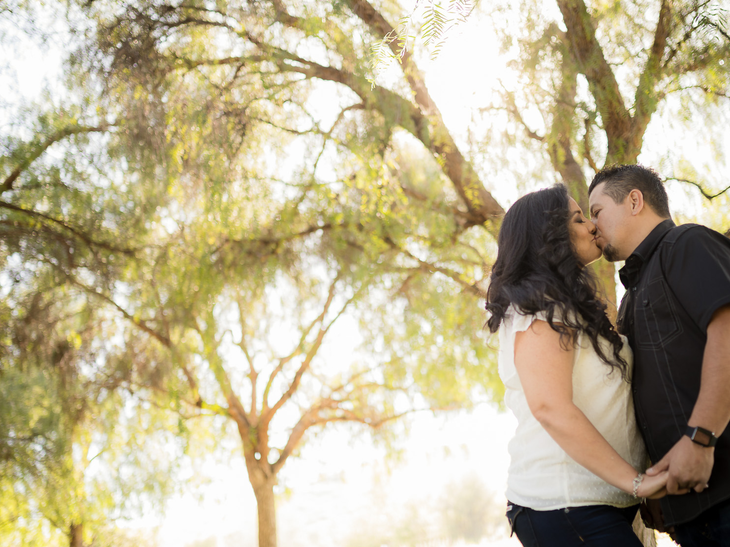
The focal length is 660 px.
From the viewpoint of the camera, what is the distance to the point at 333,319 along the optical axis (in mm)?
11299

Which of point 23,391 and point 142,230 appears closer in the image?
point 142,230

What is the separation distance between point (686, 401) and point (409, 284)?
6.40 meters

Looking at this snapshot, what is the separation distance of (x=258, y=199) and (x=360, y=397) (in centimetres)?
680

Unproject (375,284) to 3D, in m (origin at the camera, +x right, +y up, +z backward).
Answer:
(0.13, -0.14, -8.17)

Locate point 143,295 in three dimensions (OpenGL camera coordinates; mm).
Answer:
(-2529, -255, -7691)

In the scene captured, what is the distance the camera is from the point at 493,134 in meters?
5.79

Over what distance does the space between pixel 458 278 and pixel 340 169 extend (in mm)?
1724

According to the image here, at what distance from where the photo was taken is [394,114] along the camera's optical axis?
5.75 meters

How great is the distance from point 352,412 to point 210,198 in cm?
793

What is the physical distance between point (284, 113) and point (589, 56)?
328 cm

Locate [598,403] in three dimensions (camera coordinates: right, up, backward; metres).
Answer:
(0.62, -0.34, -1.73)

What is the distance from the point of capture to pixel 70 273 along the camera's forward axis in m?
6.99

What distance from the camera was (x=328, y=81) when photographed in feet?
21.7

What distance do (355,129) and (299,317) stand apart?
525cm

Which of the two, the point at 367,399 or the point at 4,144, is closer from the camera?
the point at 4,144

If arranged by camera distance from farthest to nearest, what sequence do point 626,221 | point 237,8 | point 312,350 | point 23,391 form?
point 312,350, point 23,391, point 237,8, point 626,221

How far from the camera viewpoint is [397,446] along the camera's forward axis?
13.0 metres

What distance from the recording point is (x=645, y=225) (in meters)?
1.98

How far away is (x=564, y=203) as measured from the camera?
189cm

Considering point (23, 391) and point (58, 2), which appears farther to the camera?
point (23, 391)

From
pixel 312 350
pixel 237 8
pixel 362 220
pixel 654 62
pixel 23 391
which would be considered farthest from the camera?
pixel 312 350

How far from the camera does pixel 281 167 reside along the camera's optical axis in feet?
24.0
